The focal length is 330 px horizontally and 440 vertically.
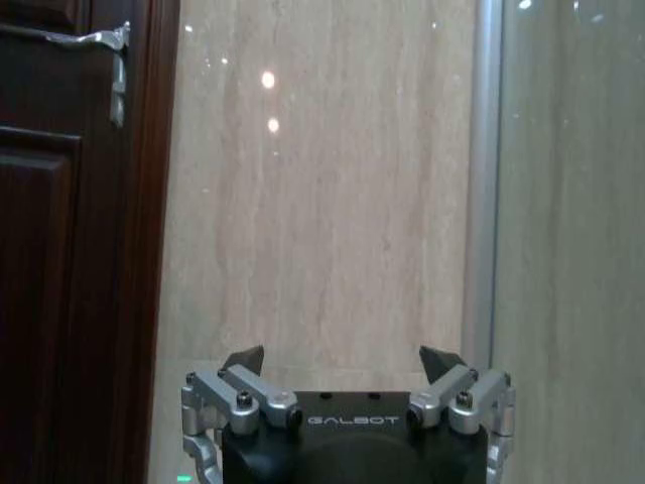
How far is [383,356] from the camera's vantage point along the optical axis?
58.1 cm

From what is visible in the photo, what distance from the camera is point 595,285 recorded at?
65.3 centimetres

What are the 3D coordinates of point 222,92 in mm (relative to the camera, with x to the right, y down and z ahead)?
(-177, -196, 547)

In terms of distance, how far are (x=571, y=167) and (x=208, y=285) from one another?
722mm

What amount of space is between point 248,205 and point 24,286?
43.4 centimetres

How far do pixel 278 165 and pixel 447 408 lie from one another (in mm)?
469

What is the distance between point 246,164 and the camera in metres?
0.551

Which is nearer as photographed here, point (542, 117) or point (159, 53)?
point (159, 53)

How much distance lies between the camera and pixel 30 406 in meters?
0.585

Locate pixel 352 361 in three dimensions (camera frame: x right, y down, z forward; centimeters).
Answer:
(4.5, 15.2, 57.1)

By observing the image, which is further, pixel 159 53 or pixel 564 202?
pixel 564 202

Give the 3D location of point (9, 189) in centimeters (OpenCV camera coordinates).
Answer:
(-57.8, -7.8, 58.7)

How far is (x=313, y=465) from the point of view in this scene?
0.114m

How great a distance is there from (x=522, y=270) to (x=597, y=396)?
0.830ft

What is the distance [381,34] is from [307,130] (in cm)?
19.5

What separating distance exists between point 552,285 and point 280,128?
22.66 inches

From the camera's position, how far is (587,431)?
643 mm

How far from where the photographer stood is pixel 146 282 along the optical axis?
497mm

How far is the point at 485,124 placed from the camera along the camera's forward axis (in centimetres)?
59.8

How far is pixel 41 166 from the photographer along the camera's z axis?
595mm
